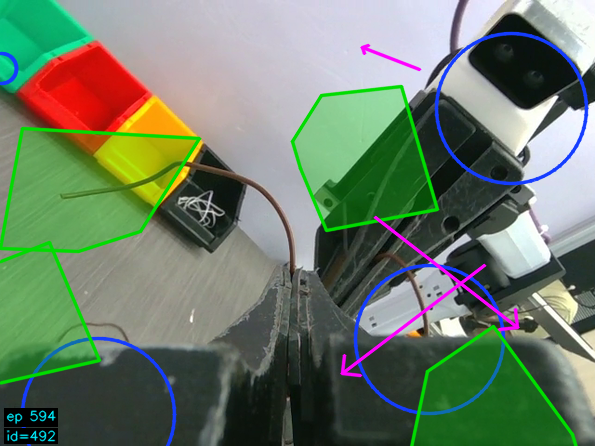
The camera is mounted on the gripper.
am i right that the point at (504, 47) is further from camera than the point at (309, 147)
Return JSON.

{"value": false}

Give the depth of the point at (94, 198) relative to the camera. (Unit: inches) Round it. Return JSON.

{"value_in": 23}

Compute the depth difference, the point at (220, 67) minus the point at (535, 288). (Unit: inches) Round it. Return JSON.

{"value_in": 11}

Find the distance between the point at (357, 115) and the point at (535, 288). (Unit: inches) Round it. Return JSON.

{"value_in": 18}

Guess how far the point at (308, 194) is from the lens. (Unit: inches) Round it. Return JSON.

{"value_in": 34}

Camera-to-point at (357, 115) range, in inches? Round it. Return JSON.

{"value_in": 31}

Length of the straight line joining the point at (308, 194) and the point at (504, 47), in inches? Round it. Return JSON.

{"value_in": 27}

